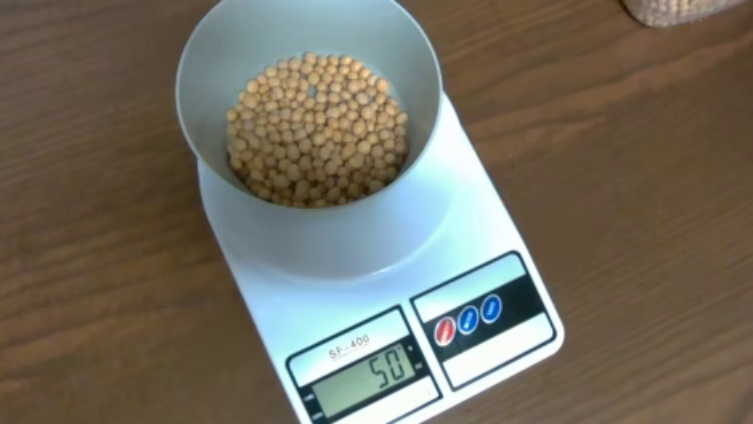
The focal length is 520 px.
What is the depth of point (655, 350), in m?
0.312
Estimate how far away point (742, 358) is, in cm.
31.6
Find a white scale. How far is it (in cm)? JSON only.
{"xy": [394, 339], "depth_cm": 28.1}
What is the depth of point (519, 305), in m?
0.292
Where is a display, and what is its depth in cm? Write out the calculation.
Position in the image: (379, 371)
Opposite edges: (317, 401), (408, 359)
Size in the image = √((408 − 317)² + (401 − 359)²) = 100 px
Actual size ≈ 5.2 cm
Distance from the camera = focal length × actual size / size in the image = 520 × 5.2 / 100 = 27.0 cm
